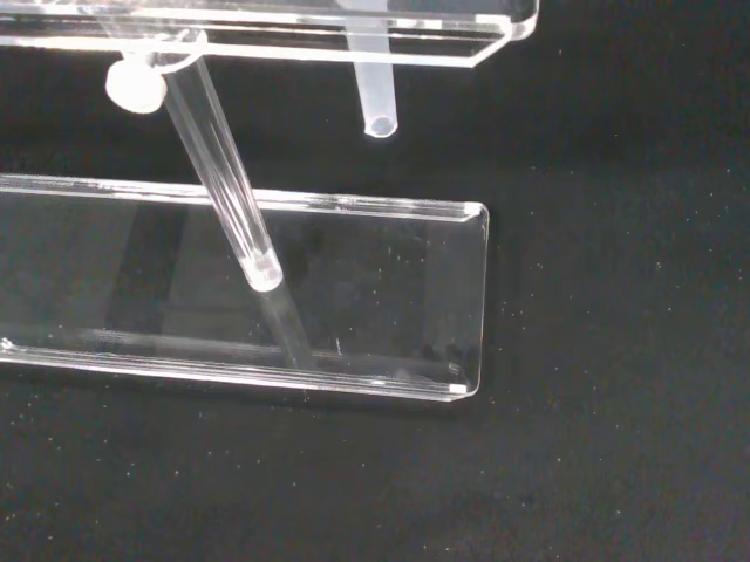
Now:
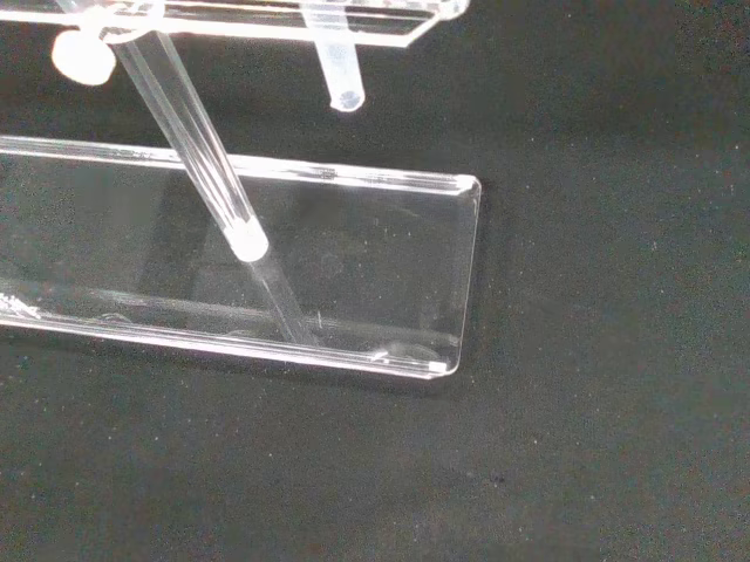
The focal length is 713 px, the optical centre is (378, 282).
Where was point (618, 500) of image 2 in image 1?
[643, 514]
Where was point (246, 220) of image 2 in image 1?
[264, 251]
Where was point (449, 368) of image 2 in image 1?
[469, 389]
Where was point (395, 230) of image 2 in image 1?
[406, 257]
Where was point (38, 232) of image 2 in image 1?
[45, 269]
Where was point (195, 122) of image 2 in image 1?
[223, 152]
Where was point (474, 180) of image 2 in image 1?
[481, 207]
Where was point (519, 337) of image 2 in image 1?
[535, 358]
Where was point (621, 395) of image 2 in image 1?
[638, 411]
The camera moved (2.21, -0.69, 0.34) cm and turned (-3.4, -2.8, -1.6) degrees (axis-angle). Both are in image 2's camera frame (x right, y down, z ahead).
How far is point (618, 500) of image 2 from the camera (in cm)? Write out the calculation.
In image 1: (643, 514)
Lens distortion: small
With the camera's turn undone = (643, 514) rotated by (3.4, 2.8, 1.6) degrees = (672, 480)
Parallax in x = 672 − 618 = 54 px
Pixels from centre = 672 − 378 = 294 px
Depth = (focal length × move right − pixels from centre × move ahead) / parallax = (713 × 2.21 − 294 × 0.34) / 54 = (1575.73 − 99.96) / 54 = 1475.77 / 54 = 27.3 cm
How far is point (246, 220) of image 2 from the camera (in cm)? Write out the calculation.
In image 1: (264, 251)
Lens distortion: small
With the camera's turn undone = (264, 251) rotated by (3.4, 2.8, 1.6) degrees = (301, 206)
Parallax in x = 301 − 246 = 55 px
Pixels from centre = 301 − 378 = -77 px
Depth = (focal length × move right − pixels from centre × move ahead) / parallax = (713 × 2.21 − (-77) × 0.34) / 55 = (1575.73 − (-26.18)) / 55 = 1601.91 / 55 = 29.1 cm
